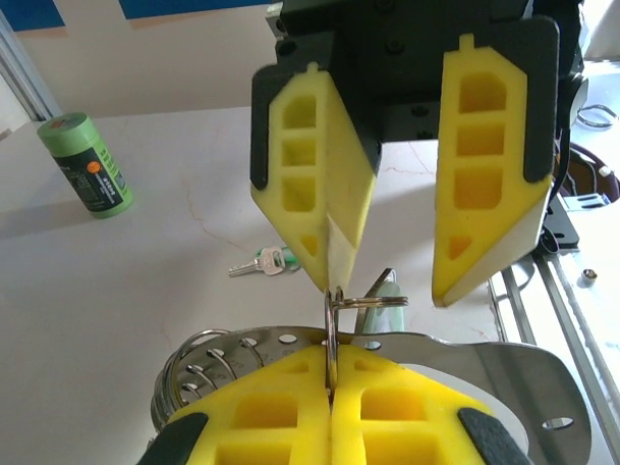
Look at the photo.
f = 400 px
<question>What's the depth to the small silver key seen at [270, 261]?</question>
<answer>14.2 in or so.</answer>
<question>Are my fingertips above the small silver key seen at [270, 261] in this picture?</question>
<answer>No.</answer>
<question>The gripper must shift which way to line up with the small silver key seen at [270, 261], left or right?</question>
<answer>Hmm, left.</answer>
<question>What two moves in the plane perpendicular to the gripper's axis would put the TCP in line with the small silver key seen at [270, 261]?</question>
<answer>Go 2.1 in to the left and 4.7 in down.</answer>
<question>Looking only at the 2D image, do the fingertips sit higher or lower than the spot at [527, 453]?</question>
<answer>In the 2D image, the fingertips appear higher than the spot at [527, 453].</answer>
